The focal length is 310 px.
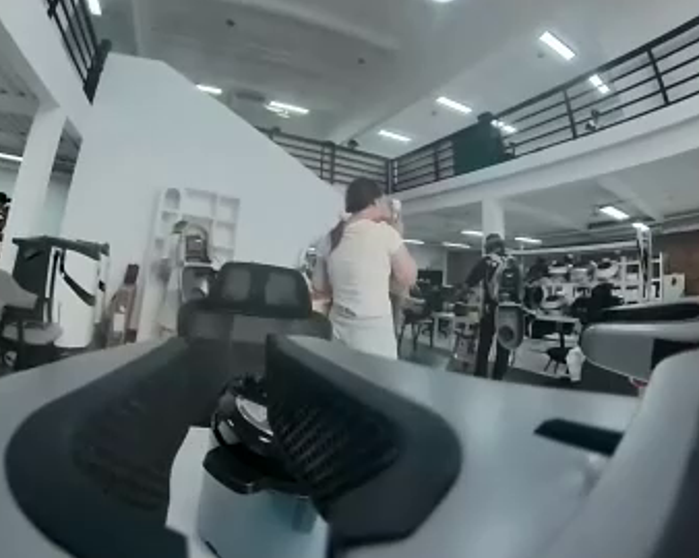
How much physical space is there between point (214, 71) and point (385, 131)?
4.689m

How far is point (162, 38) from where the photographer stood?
4.322 meters

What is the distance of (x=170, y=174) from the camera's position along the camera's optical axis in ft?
10.331

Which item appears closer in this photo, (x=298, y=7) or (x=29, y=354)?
(x=29, y=354)

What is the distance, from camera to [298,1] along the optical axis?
4.295 metres

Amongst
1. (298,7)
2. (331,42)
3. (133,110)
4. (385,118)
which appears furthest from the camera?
(385,118)

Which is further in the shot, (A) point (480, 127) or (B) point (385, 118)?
(B) point (385, 118)

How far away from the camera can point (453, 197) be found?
5.433 metres

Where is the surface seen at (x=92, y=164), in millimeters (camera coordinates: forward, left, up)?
(2663, 2973, 1223)

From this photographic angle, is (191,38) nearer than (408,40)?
Yes

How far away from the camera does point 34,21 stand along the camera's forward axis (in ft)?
3.009

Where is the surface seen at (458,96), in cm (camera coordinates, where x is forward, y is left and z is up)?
(672.2, -277.3, 395.1)

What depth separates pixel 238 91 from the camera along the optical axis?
6416 millimetres

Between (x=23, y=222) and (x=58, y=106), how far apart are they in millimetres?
1227

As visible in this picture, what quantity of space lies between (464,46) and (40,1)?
7179 mm

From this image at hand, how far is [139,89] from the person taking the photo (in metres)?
2.842

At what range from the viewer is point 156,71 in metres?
2.921

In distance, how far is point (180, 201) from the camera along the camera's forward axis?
10.501ft

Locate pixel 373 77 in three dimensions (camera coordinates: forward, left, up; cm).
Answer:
(665.5, -85.8, 461.8)

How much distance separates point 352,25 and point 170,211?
523.6 cm

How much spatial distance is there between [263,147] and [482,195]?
3450mm

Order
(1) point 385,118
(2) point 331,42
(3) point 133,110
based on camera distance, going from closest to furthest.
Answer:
(3) point 133,110
(2) point 331,42
(1) point 385,118

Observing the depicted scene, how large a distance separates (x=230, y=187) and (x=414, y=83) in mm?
5455
